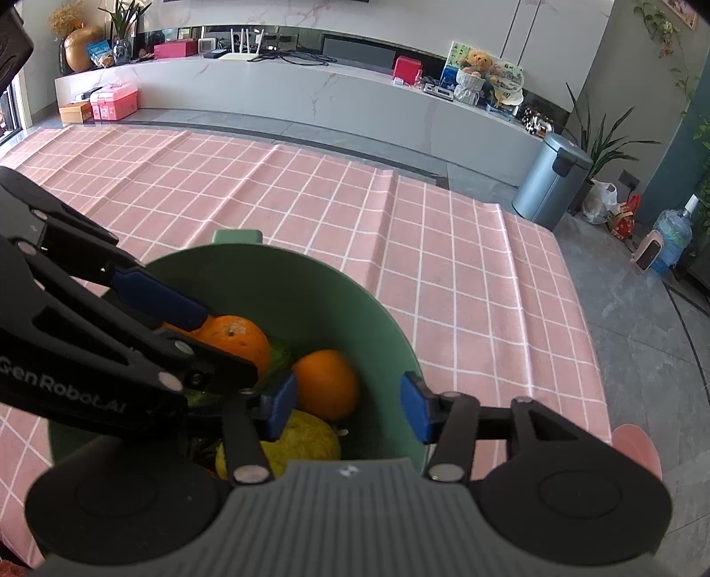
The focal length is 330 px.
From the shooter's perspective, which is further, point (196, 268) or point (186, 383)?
point (196, 268)

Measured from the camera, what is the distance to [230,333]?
160 mm

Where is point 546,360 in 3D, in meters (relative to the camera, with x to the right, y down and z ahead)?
(0.196, 0.061, 0.287)

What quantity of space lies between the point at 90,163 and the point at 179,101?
4.904ft

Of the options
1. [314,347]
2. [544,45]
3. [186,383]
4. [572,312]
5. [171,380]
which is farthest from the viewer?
[544,45]

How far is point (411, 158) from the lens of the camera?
144.1cm

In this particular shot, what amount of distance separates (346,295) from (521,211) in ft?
4.63

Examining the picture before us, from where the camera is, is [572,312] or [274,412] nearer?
[274,412]

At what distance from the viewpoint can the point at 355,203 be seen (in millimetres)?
389

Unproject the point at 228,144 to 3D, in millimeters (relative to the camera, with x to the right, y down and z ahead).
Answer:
(-186, -237, 443)

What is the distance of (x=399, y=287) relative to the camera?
0.31m

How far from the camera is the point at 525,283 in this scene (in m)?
0.36

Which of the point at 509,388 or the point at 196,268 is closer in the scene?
the point at 196,268

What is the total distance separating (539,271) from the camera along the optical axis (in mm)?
380

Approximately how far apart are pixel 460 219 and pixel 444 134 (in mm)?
1239

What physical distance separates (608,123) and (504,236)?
5.677ft

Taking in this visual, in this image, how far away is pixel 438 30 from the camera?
1195 millimetres

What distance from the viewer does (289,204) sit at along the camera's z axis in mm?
365

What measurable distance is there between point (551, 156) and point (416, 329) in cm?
124.9

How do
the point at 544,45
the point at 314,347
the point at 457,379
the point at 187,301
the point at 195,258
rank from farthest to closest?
the point at 544,45 > the point at 457,379 > the point at 314,347 > the point at 195,258 > the point at 187,301

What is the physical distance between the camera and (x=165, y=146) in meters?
0.41

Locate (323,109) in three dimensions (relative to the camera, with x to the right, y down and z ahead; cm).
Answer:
(-13.1, -91.7, 142.1)

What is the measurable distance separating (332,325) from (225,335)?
7.2cm
